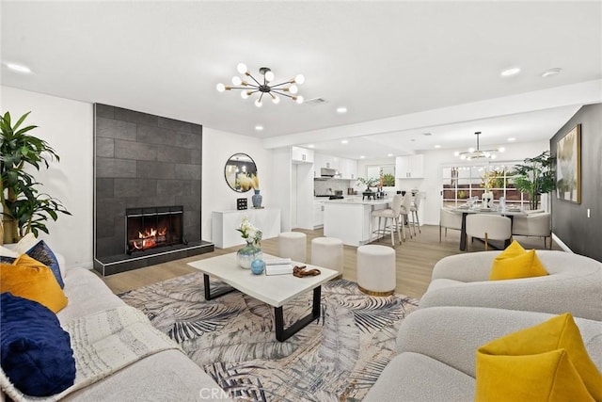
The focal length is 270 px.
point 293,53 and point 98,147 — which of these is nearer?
point 293,53

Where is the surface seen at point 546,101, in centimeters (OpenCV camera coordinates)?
(301, -122, 328)

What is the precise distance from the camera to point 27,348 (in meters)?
0.97

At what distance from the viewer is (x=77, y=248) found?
383cm

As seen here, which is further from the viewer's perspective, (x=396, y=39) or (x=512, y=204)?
(x=512, y=204)

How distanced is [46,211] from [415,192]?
26.3 feet

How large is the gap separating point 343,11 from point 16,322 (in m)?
2.43

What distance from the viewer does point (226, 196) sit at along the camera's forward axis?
18.9 feet

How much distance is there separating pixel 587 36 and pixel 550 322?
2634mm

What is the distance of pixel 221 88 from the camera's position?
2.67 meters

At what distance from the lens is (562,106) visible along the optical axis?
3.25m

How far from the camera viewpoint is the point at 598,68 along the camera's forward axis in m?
2.73

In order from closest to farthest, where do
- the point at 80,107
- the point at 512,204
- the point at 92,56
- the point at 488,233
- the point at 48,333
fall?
1. the point at 48,333
2. the point at 92,56
3. the point at 80,107
4. the point at 488,233
5. the point at 512,204

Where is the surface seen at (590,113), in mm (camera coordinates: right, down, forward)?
(3905, -1181, 3617)

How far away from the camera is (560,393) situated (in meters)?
0.64

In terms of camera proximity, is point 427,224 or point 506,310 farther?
point 427,224

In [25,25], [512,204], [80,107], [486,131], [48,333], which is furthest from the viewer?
[512,204]

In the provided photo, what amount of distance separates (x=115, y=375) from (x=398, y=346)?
4.28 feet

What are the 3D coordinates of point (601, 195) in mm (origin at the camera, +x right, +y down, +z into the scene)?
(3694, -69, 3293)

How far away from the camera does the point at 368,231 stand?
5562 millimetres

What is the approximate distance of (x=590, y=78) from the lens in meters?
2.99

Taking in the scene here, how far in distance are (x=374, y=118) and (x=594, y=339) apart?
4110mm

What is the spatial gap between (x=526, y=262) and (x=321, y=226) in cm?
612
